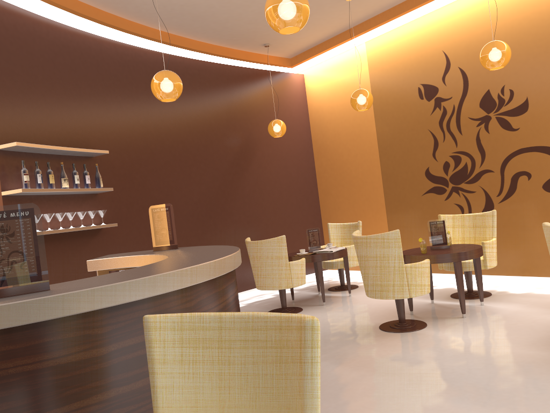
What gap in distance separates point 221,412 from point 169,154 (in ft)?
17.9

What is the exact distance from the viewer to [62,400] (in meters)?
2.05

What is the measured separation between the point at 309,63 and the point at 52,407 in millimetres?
7548

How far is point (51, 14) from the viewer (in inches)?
215

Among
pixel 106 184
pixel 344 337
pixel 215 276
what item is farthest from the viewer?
pixel 106 184

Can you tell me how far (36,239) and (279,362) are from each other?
4.38ft

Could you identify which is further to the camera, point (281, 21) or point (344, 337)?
point (344, 337)

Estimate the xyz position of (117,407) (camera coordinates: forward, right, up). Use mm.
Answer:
(2184, -723, -922)

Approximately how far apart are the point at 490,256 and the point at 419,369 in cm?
249

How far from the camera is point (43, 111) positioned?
17.0 ft

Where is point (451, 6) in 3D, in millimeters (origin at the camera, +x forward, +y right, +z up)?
(6562, 2438, 2756)

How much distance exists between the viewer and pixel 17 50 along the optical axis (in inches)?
195

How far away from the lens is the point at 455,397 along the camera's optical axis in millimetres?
3075

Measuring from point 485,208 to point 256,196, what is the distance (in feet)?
11.6

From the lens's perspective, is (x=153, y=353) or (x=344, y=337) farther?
(x=344, y=337)

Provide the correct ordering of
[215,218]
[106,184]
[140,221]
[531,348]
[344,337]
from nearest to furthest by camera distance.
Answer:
[531,348] → [344,337] → [106,184] → [140,221] → [215,218]

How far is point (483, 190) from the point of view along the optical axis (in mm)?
6452

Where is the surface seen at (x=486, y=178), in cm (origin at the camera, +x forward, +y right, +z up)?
(640, 285, 38)

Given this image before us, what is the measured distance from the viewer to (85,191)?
530 centimetres

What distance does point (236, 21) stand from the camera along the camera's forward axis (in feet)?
21.7

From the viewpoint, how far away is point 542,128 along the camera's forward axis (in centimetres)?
580

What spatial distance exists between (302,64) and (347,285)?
13.6ft

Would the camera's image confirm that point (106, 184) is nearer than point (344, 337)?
No
